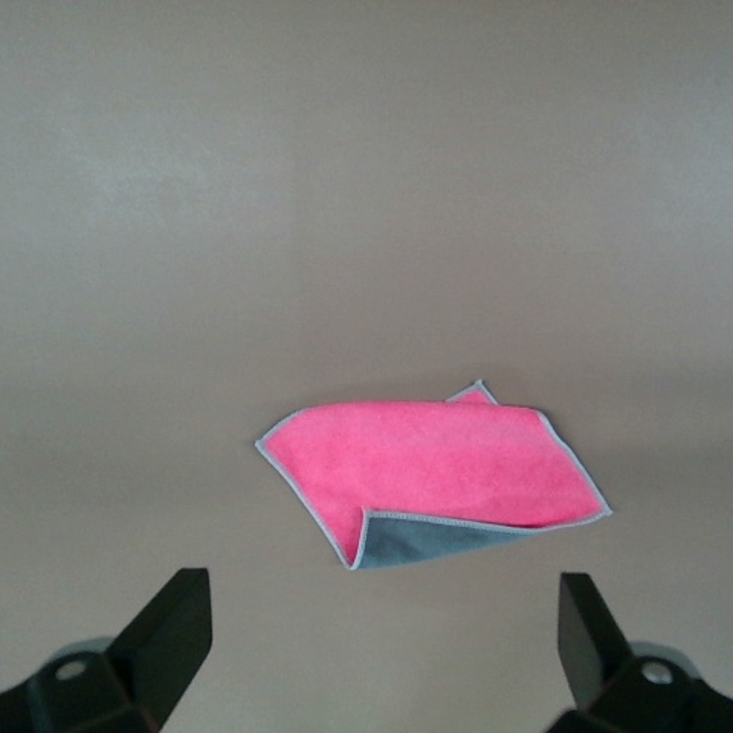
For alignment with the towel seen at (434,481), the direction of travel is right.
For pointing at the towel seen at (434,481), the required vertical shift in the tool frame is down.
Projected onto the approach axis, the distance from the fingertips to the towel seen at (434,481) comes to 38.5cm.
